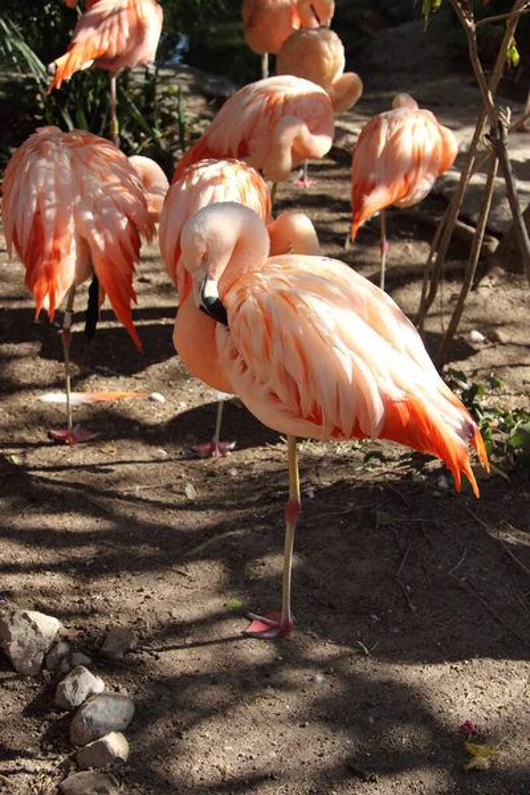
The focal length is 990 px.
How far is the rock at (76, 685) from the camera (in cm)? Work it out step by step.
Edges: (55, 705), (100, 678)
Actual size ≈ 15.6 cm
Size in the image = √((100 - 55)² + (705 - 678)²) = 52 px
Distance = focal length × actual size / size in the image = 990 × 15.6 / 52 = 297.0 cm
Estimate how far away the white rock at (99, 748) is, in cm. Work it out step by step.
Edges: (75, 759), (129, 745)
Actual size ≈ 15.2 cm
Size in the image = √((129 - 75)² + (759 - 745)²) = 56 px
Distance = focal length × actual size / size in the image = 990 × 15.2 / 56 = 268.7 cm
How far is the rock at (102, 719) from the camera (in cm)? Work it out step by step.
Edges: (69, 728), (134, 705)
Actual size ≈ 19.6 cm
Size in the image = √((134 - 69)² + (728 - 705)²) = 69 px
Distance = focal length × actual size / size in the image = 990 × 19.6 / 69 = 281.2 cm
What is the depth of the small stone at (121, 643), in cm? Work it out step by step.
Edges: (102, 643), (137, 643)
Actual size ≈ 11.4 cm
Size in the image = 137 - 102 = 35 px
Distance = focal length × actual size / size in the image = 990 × 11.4 / 35 = 322.5 cm
